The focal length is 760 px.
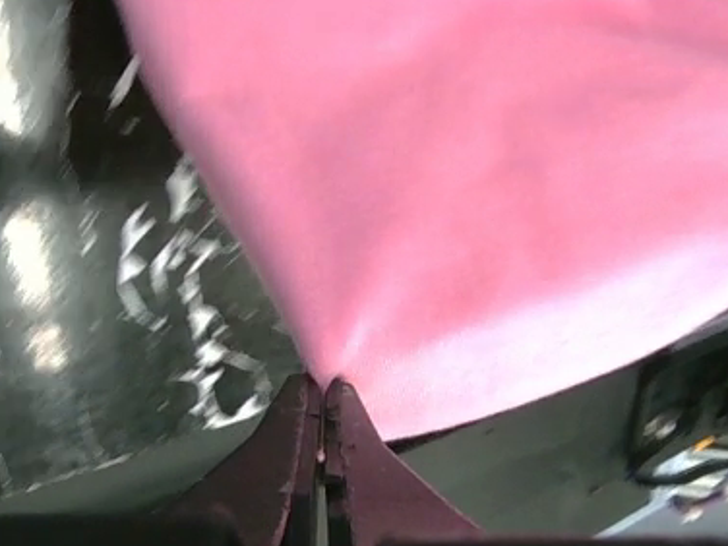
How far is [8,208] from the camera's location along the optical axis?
0.203 metres

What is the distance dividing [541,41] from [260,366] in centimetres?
14.3

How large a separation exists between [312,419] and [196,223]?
13.5 centimetres

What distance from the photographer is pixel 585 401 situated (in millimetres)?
394

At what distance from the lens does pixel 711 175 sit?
0.643 feet

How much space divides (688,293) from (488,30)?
9.3 centimetres

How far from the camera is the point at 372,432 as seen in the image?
11.0 cm

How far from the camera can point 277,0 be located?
19.9 cm

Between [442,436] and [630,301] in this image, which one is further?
[442,436]

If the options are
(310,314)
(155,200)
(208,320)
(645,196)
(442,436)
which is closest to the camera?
(310,314)

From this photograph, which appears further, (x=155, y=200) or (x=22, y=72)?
(x=155, y=200)

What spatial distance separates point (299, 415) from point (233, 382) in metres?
0.154

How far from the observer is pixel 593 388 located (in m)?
0.394

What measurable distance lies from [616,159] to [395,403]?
0.088 meters

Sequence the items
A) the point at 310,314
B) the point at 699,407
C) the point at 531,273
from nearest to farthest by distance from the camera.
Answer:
the point at 310,314
the point at 531,273
the point at 699,407

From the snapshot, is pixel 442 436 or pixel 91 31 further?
pixel 442 436

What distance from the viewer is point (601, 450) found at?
0.421m

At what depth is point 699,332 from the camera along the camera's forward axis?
0.435 meters

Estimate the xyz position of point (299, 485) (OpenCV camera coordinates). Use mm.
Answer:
(-8, 26, 90)

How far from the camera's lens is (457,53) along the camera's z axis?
0.212m

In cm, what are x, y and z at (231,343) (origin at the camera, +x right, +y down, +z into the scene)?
(-4.6, 2.5, 26.0)

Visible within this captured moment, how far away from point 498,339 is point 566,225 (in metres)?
0.035

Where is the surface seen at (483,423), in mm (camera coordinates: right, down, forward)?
(55, 70, 352)
